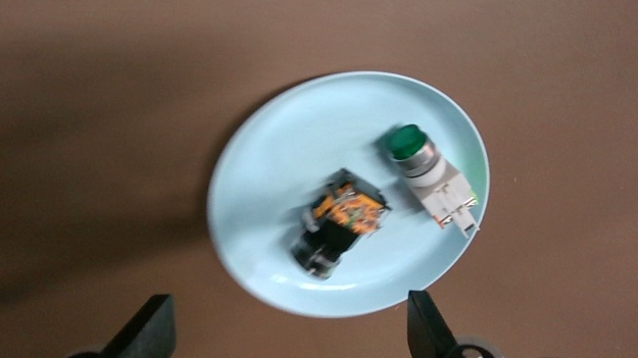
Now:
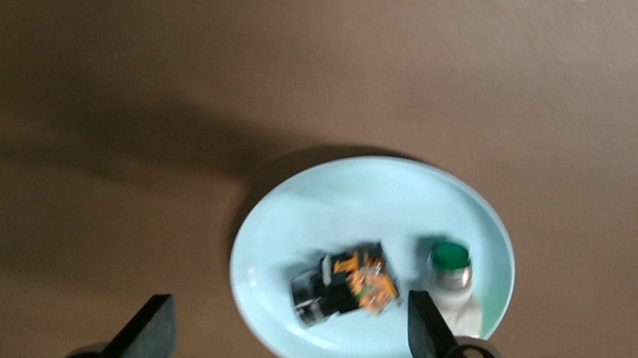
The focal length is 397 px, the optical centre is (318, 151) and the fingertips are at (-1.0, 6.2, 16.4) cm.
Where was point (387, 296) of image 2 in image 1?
[375, 209]
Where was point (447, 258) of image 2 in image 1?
[404, 145]
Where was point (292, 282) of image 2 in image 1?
[290, 249]
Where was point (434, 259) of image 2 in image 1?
[394, 153]
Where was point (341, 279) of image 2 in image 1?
[324, 219]
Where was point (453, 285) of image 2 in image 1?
[424, 165]
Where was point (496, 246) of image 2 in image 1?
[446, 109]
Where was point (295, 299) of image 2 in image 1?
[301, 262]
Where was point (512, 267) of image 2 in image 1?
[469, 120]
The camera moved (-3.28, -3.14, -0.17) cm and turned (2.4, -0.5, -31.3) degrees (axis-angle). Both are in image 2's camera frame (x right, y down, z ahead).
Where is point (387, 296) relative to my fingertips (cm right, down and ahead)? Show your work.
In image 1: (375, 209)
Lens distortion: small
Corrected for the turn = (375, 209) rotated by (-2.4, 0.5, 31.3) degrees = (336, 248)
Parallax in x = 336 − 387 = -51 px
Pixels from centre = 336 − 318 = 18 px
Depth = (focal length × move right − pixels from centre × move ahead) ÷ parallax = (397 × (-3.28) − 18 × (-0.17)) ÷ (-51) = (-1302.16 − (-3.06)) ÷ (-51) = -1299.1 ÷ (-51) = 25.5 cm
Right of the camera = (x − centre x) × depth ÷ focal length = (387 − 318) × 25.5 ÷ 397 = 4.4 cm
Down from the camera = (y − centre y) × depth ÷ focal length = (296 − 151) × 25.5 ÷ 397 = 9.3 cm
Offset = (right, down, depth) − fingertips = (4.4, 9.3, 25.5) − (-1.0, 6.2, 16.4) = (5.4, 3.1, 9.1) cm
Between the fingers? no
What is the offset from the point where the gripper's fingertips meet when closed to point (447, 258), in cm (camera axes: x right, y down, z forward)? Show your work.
In image 1: (404, 145)
Lens distortion: small
Corrected for the turn = (404, 145) rotated by (-2.4, 0.5, 31.3) degrees = (394, 208)
Parallax in x = 394 − 447 = -53 px
Pixels from centre = 394 − 318 = 76 px
Depth = (focal length × move right − pixels from centre × move ahead) ÷ parallax = (397 × (-3.28) − 76 × (-0.17)) ÷ (-53) = (-1302.16 − (-12.92)) ÷ (-53) = -1289.24 ÷ (-53) = 24.3 cm
Right of the camera = (x − centre x) × depth ÷ focal length = (447 − 318) × 24.3 ÷ 397 = 7.9 cm
Down from the camera = (y − centre y) × depth ÷ focal length = (258 − 151) × 24.3 ÷ 397 = 6.5 cm
Offset = (right, down, depth) − fingertips = (7.9, 6.5, 24.3) − (-1.0, 6.2, 16.4) = (8.9, 0.3, 7.9) cm
Between the fingers? no
